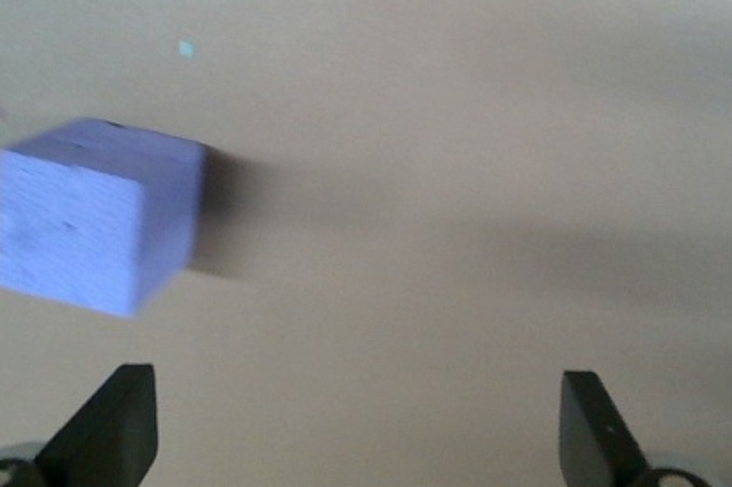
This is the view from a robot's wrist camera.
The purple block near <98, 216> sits 5.4 inches from the gripper's fingertips.
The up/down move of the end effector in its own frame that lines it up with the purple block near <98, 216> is 1.1 inches up.
